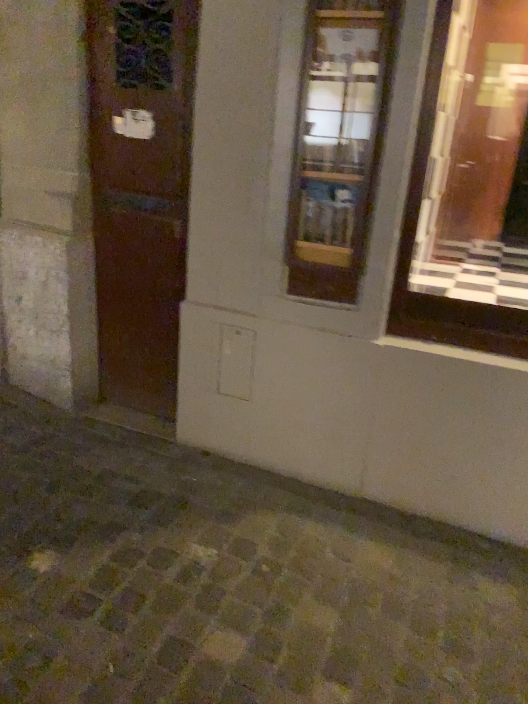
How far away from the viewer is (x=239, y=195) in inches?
81.8

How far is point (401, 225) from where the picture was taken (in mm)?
1928

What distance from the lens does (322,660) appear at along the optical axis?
1.54m

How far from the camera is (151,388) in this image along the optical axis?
2656 mm

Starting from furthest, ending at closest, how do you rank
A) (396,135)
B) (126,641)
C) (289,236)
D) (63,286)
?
(63,286) > (289,236) > (396,135) > (126,641)

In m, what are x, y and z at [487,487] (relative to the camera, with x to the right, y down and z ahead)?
(0.78, 0.49, 2.03)

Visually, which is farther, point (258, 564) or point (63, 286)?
point (63, 286)

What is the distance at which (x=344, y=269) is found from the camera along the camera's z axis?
2.00 m

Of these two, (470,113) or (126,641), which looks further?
(470,113)

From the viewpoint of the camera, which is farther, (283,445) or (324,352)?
(283,445)

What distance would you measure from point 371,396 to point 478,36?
159 centimetres

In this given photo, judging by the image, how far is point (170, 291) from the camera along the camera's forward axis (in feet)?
8.02

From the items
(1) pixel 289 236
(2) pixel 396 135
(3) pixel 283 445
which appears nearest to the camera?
(2) pixel 396 135

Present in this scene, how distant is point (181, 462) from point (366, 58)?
1.59 meters

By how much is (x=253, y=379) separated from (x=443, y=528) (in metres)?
0.88

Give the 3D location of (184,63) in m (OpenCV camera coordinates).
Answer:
(-0.29, -1.03, 2.14)

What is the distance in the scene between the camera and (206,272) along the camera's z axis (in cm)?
221

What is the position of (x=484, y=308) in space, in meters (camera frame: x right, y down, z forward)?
(0.75, -0.12, 1.99)

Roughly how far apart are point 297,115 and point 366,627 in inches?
62.1

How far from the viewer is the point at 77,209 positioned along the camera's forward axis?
2432 mm

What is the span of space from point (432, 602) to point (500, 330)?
2.96ft

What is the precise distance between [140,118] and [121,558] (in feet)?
5.28

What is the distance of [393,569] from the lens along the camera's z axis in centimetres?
188
